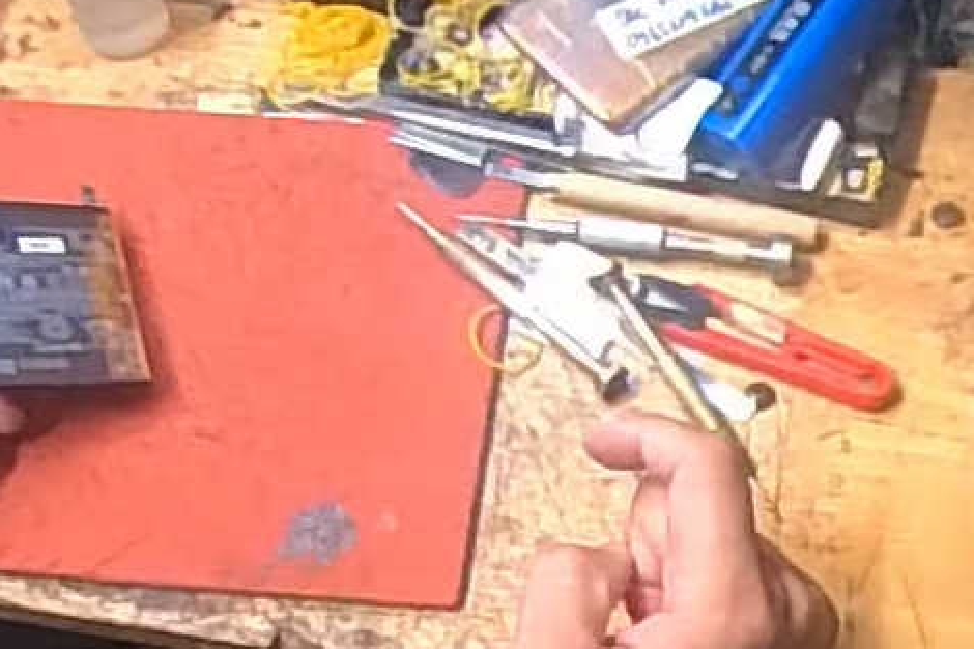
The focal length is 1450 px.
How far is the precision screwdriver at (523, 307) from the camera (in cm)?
53.1
